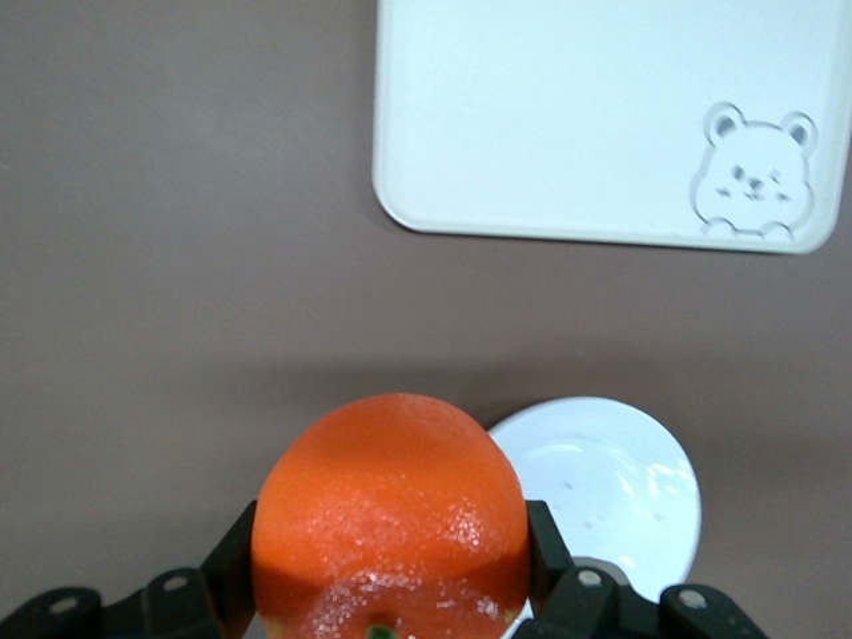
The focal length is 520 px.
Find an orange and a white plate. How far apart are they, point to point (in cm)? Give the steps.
Orange: at (389, 533), depth ≈ 10.7 cm
White plate: at (614, 475), depth ≈ 41.4 cm
Offset across the image ≈ 17.5 cm
Depth offset = 41.4 - 10.7 = 30.7 cm
Total distance = sqrt(offset across the image^2 + depth offset^2) = sqrt(17.5^2 + 30.7^2) = 35.3 cm
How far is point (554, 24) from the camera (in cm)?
35.8
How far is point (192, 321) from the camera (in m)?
0.34
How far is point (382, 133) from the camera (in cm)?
34.6
